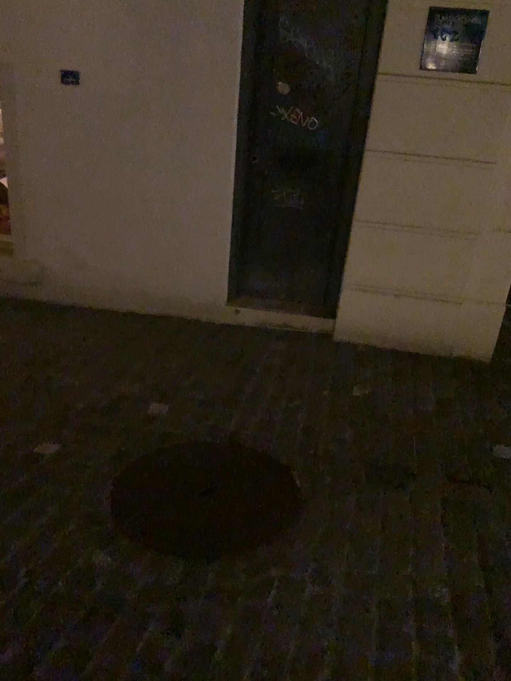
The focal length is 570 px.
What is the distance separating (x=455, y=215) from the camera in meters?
3.09

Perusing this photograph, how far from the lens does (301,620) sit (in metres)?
1.59

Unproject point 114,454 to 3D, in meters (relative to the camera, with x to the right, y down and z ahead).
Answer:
(-0.57, 0.50, 2.32)

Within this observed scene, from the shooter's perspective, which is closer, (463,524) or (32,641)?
(32,641)

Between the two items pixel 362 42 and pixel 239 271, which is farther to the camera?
pixel 239 271

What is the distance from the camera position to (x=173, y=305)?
3664 millimetres

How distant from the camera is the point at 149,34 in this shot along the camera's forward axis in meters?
3.08

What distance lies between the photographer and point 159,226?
3.48 m

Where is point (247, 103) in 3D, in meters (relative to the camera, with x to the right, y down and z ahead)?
(-0.04, -1.34, 3.32)

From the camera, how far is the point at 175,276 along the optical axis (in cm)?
359

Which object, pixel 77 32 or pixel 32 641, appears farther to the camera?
pixel 77 32

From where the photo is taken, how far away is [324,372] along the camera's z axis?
3.07 meters

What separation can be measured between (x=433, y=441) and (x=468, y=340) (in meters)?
1.04

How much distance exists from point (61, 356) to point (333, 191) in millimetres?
1849

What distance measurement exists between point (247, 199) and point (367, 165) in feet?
2.63

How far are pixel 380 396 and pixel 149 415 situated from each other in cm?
116

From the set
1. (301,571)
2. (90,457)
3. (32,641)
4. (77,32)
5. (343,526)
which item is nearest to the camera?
(32,641)

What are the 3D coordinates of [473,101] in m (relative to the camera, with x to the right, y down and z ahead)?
(1.11, -1.17, 2.87)

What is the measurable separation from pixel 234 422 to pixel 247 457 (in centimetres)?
26

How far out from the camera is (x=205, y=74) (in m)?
3.10

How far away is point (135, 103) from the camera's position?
3232 mm

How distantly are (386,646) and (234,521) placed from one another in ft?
2.13

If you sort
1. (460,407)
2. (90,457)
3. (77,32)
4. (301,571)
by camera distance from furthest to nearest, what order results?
(77,32) → (460,407) → (90,457) → (301,571)
